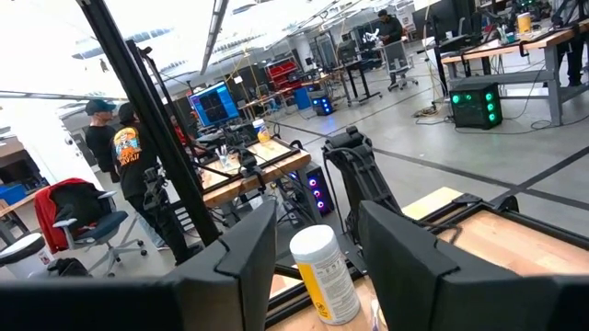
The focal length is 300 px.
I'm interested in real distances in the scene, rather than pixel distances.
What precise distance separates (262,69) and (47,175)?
4054 millimetres

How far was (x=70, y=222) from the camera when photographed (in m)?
3.008

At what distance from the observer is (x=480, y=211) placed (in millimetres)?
873

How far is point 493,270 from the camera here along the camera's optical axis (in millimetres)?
61

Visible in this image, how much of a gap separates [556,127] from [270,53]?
4575mm

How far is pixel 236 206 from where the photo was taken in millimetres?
3375

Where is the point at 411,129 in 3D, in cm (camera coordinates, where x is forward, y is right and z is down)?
(432.5, 172.3, -49.3)

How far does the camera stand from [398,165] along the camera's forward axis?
132.93 inches

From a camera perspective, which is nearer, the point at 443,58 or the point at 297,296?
the point at 297,296

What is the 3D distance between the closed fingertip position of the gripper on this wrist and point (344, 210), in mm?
2841

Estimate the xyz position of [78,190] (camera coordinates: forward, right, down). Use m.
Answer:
(3.372, -2.445, 0.316)

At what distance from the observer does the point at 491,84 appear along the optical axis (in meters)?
3.267

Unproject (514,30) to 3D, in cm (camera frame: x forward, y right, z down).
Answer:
(330.9, 248.2, -148.1)

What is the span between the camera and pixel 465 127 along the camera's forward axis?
12.079 ft

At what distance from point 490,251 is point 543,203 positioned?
5.849ft

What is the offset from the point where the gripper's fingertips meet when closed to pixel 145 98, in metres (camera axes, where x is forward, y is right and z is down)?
(0.475, -0.300, -0.145)

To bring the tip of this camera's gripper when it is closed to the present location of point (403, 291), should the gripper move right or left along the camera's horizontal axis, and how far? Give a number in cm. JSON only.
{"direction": "right", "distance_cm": 1.7}

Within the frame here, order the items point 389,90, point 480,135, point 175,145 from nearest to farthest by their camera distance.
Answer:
point 175,145 → point 480,135 → point 389,90

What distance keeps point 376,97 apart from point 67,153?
6.081 m

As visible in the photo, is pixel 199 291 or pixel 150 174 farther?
pixel 150 174

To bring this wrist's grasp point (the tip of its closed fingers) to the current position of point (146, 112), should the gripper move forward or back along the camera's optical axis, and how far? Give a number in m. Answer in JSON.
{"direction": "forward", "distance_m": 0.479}

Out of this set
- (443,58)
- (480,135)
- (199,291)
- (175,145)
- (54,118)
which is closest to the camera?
(199,291)

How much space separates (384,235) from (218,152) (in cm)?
261.9

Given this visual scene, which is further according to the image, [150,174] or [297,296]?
[150,174]

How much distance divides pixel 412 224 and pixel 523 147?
342.9 centimetres

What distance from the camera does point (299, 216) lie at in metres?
2.537

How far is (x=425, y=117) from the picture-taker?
4569 millimetres
